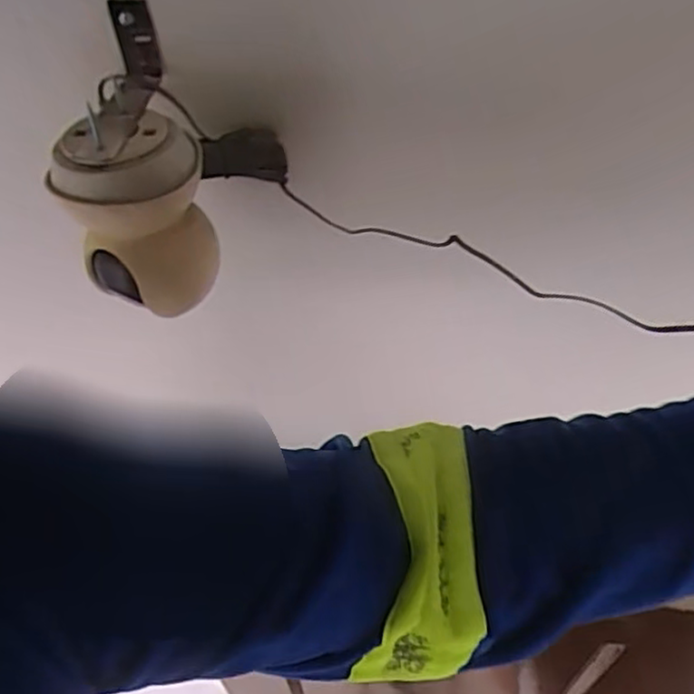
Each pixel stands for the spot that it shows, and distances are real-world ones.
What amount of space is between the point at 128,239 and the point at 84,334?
0.211 metres

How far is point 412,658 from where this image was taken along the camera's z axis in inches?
11.31

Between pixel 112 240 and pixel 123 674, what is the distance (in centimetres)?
22.2

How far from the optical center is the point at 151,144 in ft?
1.124

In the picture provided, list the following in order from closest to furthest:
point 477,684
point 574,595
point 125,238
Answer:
point 574,595 → point 125,238 → point 477,684

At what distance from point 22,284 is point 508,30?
1.331 ft

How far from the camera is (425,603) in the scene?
0.264 m

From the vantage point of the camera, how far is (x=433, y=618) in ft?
0.872

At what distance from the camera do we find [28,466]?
214mm

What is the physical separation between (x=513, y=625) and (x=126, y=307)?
1.260 ft

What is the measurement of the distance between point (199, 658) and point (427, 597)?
0.295 feet

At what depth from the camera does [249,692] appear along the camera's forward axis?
1475 mm

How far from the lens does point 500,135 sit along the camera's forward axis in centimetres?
42.6

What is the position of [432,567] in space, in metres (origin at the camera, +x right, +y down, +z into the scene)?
(0.034, 0.087, 0.264)

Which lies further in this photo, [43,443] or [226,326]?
[226,326]

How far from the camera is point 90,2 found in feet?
1.169

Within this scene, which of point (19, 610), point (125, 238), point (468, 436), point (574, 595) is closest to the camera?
point (19, 610)

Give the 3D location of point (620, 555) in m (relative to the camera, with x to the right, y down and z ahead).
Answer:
(0.107, 0.082, 0.261)

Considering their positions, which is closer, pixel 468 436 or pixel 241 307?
pixel 468 436

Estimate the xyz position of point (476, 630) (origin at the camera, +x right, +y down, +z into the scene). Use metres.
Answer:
(0.053, 0.115, 0.271)

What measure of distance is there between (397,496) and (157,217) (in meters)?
0.200

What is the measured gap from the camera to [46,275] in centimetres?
52.5
